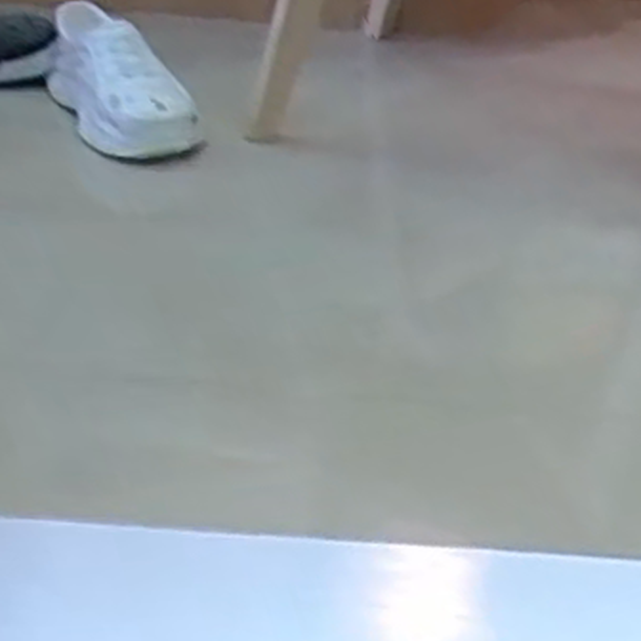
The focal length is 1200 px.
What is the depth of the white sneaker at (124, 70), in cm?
118.3
